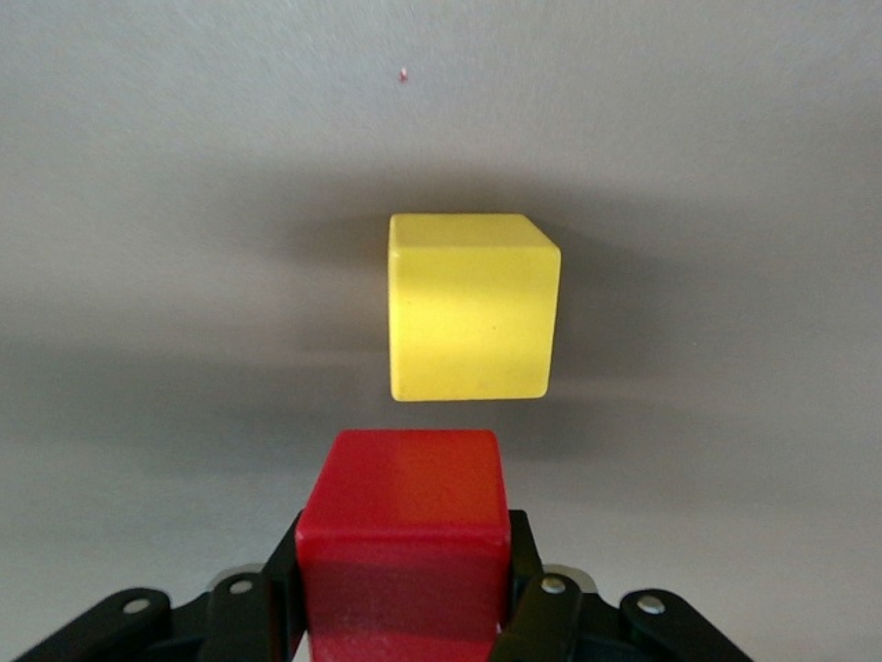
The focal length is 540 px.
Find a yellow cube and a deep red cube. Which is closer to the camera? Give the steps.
Yellow cube: at (473, 305), depth: about 15.0 cm
Deep red cube: at (400, 531), depth: about 12.3 cm
Depths: 12.3 < 15.0
Closer: deep red cube
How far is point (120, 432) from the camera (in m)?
0.216
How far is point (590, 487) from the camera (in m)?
0.248
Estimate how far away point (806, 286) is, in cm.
21.6
